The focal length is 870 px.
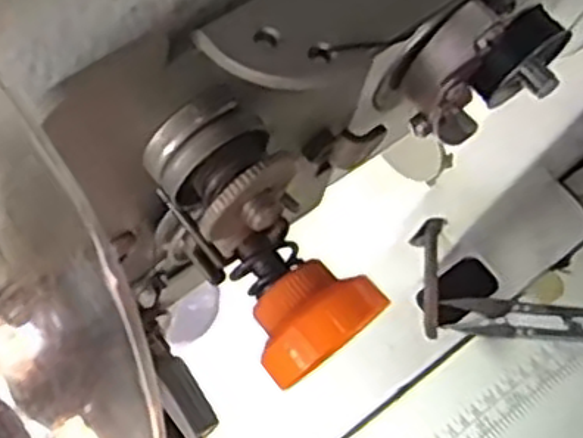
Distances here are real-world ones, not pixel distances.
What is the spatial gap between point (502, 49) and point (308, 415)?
1.171ft

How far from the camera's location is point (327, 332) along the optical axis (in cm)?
13.9

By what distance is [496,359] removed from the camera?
543mm

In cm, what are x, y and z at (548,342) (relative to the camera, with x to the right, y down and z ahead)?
(15.2, 7.4, 55.2)

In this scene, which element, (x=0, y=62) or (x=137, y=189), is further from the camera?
(x=137, y=189)

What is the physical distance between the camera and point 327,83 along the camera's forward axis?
10.8cm

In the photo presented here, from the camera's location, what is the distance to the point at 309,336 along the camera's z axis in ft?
0.453

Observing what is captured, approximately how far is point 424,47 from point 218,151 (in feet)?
0.246

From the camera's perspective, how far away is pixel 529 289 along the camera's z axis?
572 millimetres

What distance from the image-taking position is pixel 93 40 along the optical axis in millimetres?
104

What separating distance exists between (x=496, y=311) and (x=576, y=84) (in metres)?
0.217

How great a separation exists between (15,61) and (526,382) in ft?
1.594

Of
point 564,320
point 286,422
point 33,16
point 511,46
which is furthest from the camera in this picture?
point 564,320

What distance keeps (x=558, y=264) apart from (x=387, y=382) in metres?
0.147

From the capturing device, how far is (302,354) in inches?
5.43

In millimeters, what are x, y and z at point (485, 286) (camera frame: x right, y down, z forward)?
(118, 42, 568)

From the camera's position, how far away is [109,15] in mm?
103

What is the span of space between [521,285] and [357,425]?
14.6 centimetres

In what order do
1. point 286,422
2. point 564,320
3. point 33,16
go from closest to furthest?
point 33,16
point 286,422
point 564,320

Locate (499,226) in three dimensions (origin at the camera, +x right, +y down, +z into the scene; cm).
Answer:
(13.2, 0.5, 59.0)

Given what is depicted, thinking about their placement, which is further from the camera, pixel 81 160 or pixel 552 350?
pixel 552 350

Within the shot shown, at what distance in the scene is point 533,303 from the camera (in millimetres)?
562

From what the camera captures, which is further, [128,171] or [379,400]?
[379,400]
